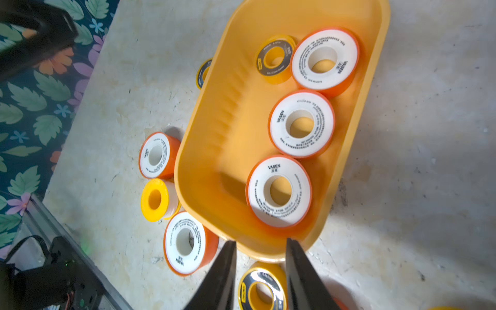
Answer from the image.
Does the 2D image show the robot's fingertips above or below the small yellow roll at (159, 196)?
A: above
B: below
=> B
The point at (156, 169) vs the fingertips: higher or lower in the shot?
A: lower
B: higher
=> B
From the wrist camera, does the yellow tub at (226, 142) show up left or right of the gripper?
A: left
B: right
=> A
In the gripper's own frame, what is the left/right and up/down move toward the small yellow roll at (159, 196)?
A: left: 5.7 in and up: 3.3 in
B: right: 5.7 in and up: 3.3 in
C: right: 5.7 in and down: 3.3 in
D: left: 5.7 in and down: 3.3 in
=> D
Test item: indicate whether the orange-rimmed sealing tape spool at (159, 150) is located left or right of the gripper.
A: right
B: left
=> B
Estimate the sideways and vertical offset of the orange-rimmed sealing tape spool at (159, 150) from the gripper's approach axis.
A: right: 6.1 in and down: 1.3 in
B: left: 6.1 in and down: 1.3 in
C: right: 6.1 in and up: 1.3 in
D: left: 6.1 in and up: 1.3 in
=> B
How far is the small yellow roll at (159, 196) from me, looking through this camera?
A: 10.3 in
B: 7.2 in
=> A
